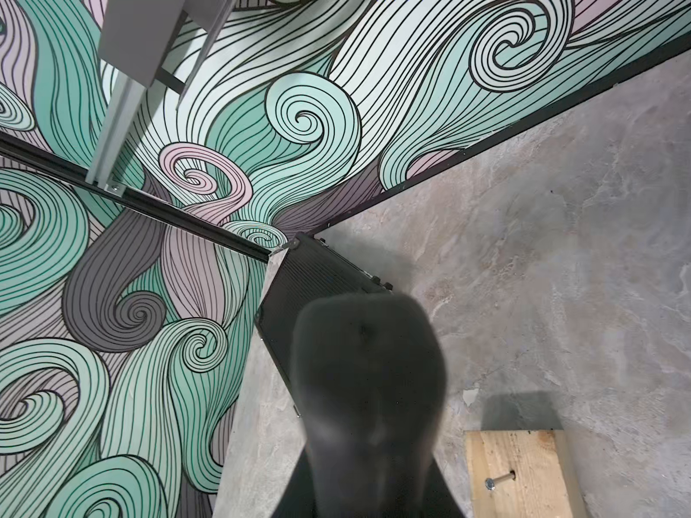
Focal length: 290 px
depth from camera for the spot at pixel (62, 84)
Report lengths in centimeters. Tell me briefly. The camera sees the spot at pixel (62, 84) at a depth of 47.3 centimeters.
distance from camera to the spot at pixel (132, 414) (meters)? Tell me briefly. From the viewpoint of this photo, the spot at pixel (132, 414) is 0.620 meters away.
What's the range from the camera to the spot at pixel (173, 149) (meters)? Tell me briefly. From where the picture was taken, the spot at pixel (173, 149) is about 0.565 meters away.
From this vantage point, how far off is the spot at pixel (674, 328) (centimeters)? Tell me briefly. The spot at pixel (674, 328) appears at a camera distance of 22.1 centimeters.
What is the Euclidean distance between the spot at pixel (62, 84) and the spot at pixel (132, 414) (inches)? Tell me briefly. Straight-line distance, the spot at pixel (62, 84) to the spot at pixel (132, 414): 22.3 inches.
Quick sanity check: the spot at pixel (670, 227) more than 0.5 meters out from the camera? nope
